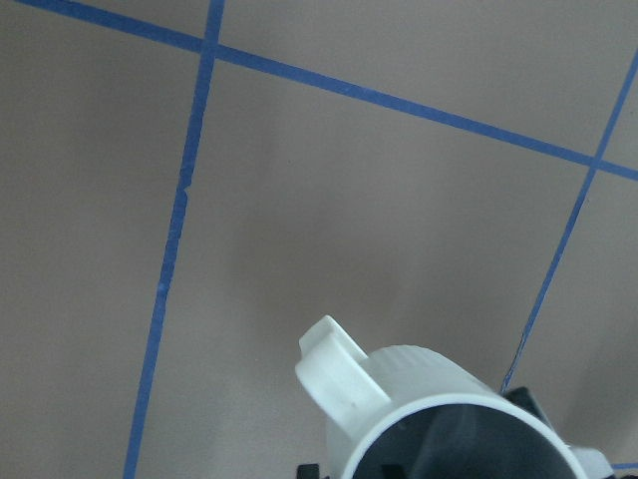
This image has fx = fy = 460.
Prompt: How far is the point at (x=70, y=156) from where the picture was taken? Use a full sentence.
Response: From where the picture was taken, the point at (x=70, y=156) is about 12.6in away.

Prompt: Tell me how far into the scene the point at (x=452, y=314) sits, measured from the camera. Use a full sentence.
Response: In this image, the depth of the point at (x=452, y=314) is roughly 18.7in.

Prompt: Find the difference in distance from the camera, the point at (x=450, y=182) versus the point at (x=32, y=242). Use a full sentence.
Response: The depth of the point at (x=450, y=182) exceeds that of the point at (x=32, y=242) by 3.6in.

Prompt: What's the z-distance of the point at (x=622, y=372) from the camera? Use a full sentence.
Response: The distance from the camera to the point at (x=622, y=372) is 23.5in.

